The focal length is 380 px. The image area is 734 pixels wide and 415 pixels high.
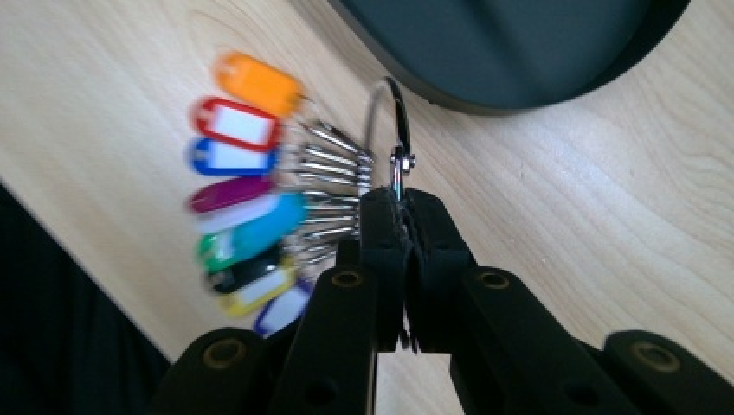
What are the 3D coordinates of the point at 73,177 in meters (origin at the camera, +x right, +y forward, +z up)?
(-0.161, 0.205, 0.016)

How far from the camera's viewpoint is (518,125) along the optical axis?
19.3 cm

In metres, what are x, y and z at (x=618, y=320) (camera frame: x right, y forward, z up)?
(0.138, 0.204, -0.062)

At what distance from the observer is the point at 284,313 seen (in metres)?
0.205

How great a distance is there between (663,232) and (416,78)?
0.155m

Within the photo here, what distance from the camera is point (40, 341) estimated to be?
226 millimetres

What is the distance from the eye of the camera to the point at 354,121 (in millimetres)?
197

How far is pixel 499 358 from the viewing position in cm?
5.8

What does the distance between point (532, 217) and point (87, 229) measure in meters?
0.244

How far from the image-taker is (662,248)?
198 millimetres

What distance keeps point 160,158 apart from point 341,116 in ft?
0.331

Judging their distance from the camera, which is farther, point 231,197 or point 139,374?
point 139,374

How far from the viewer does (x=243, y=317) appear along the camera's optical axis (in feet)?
0.675

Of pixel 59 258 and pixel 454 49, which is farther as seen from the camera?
pixel 59 258

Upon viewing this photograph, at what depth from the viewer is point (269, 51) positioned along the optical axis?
7.64 inches

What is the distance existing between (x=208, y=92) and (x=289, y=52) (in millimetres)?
48
